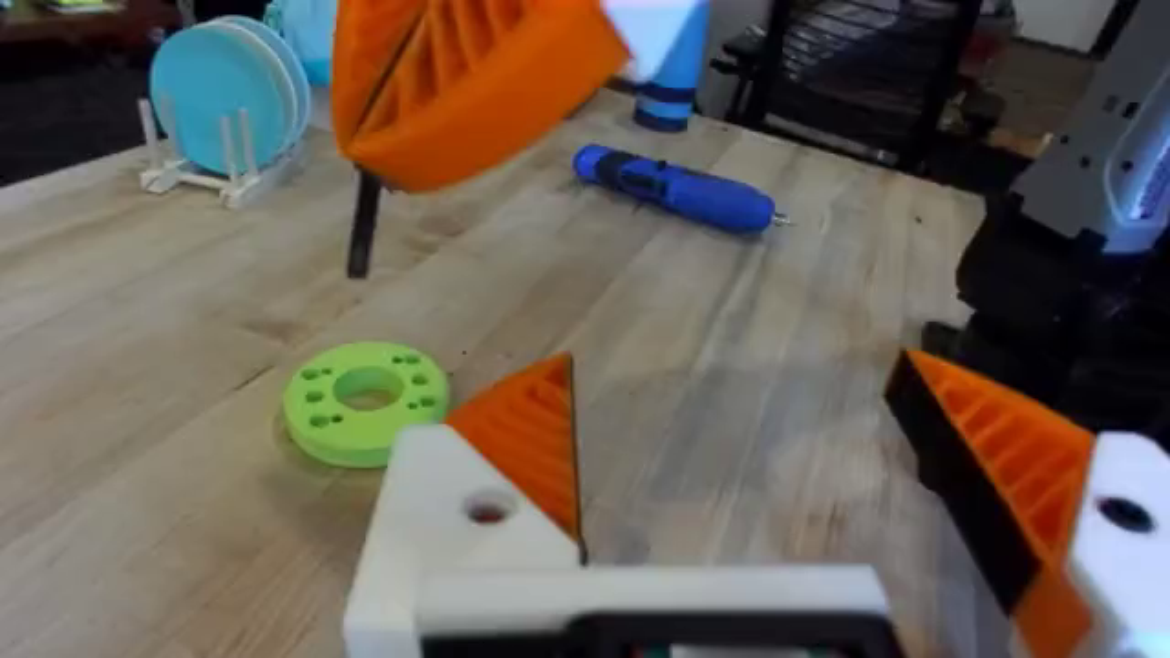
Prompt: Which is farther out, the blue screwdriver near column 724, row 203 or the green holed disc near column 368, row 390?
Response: the blue screwdriver

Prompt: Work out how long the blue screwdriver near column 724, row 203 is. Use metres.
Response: 0.238 metres

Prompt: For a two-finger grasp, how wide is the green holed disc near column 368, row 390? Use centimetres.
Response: 8.7 centimetres

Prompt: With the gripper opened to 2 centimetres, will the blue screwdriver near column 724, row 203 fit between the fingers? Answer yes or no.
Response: no

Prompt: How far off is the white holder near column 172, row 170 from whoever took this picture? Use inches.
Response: 22.4 inches

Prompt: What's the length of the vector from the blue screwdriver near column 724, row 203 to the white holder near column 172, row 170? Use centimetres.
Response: 49.5 centimetres

